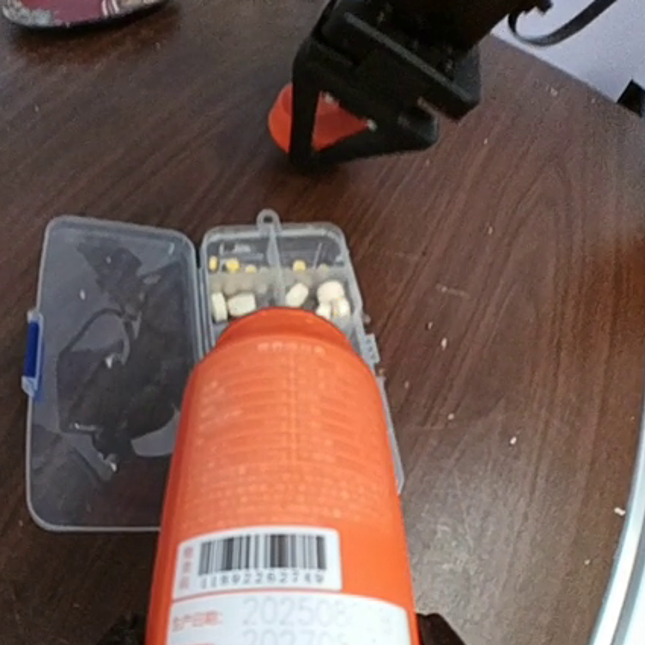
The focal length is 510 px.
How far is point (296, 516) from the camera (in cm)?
7.9
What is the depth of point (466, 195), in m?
0.275
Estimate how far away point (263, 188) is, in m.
0.257
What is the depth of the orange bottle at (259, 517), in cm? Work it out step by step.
Physical size ≈ 4.4 cm
Edge pixels: (163, 517), (402, 517)
Size in the image = 402 − 163 = 239 px
Depth = focal length × physical size ÷ size in the image = 510 × 4.4 ÷ 239 = 9.4 cm
